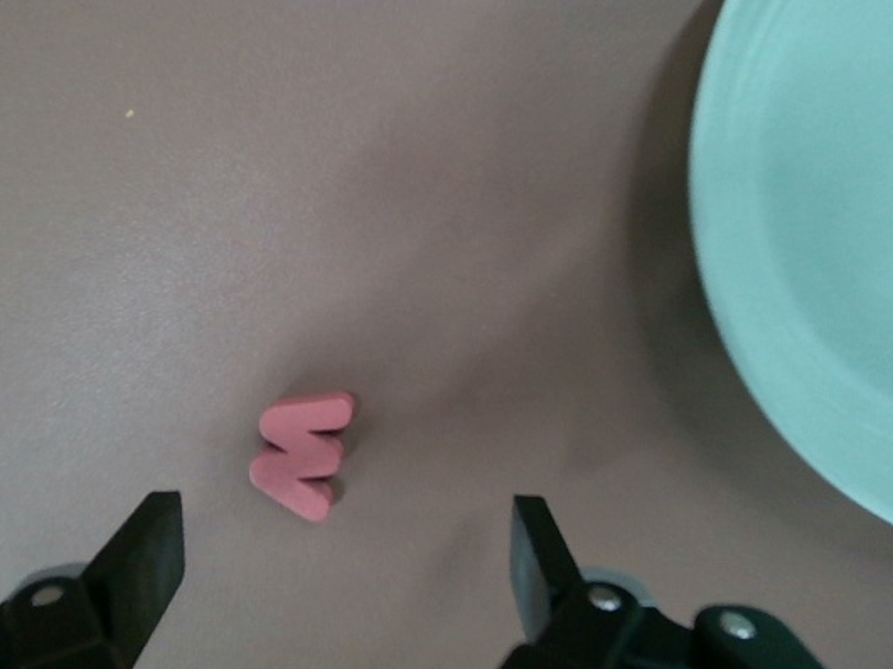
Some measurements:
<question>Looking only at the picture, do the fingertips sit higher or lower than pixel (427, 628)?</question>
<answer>In the picture, the fingertips appear higher than pixel (427, 628).</answer>
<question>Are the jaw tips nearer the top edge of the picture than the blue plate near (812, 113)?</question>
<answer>No.</answer>
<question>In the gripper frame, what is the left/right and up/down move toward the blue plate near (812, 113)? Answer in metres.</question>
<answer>Move 0.118 m to the right and 0.102 m up.</answer>
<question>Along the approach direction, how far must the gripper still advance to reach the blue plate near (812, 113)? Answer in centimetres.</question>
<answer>That'd be 1.3 cm.</answer>
